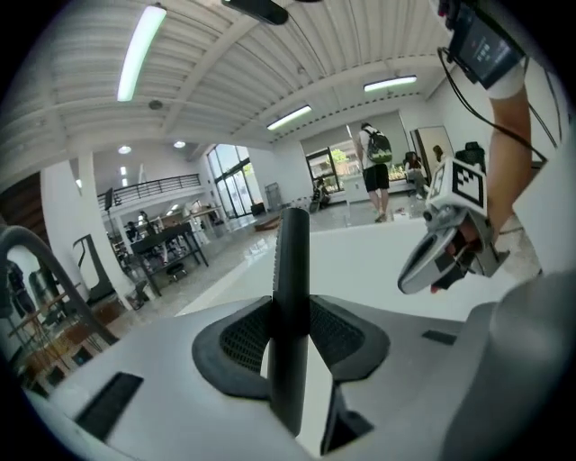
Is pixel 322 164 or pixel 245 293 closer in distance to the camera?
pixel 245 293

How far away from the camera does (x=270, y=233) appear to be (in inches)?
130.13

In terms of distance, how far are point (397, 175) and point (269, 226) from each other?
4430 millimetres

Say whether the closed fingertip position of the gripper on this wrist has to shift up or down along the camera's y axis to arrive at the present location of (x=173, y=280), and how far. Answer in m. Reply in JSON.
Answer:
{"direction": "down", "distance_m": 0.818}

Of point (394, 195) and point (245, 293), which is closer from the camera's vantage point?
point (245, 293)

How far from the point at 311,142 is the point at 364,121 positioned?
6.465ft

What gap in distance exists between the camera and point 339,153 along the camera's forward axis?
4.205m

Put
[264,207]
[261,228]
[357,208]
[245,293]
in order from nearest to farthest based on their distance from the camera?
1. [245,293]
2. [357,208]
3. [261,228]
4. [264,207]

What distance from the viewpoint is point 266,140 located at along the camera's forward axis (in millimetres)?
4540

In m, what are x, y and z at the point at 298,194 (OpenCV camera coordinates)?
(0.389, -1.448, 5.313)

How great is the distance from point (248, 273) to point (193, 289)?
5.691 ft

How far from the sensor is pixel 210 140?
2.728 meters

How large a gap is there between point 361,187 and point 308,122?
2.852 m

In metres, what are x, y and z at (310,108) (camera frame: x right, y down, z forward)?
(0.510, -2.786, 2.465)

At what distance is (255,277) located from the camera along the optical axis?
16.82 inches

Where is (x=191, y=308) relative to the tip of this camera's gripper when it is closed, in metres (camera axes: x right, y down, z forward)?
(-0.254, 0.145, 0.161)

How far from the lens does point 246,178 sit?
5596 millimetres

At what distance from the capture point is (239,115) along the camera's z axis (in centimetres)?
235.2

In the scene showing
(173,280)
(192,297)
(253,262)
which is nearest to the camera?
(253,262)

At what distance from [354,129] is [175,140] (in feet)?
16.569

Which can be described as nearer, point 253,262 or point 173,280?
point 253,262

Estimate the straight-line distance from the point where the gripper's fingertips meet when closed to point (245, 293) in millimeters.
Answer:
324

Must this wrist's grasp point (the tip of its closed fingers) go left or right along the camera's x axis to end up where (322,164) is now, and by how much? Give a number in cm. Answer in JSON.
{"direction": "right", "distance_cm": 123.7}

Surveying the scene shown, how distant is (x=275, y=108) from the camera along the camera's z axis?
8.292 feet

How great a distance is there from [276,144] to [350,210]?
12.446 feet

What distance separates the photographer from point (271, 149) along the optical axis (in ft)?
16.219

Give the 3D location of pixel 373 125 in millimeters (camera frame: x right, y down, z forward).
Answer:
(2711, -3366, 3296)
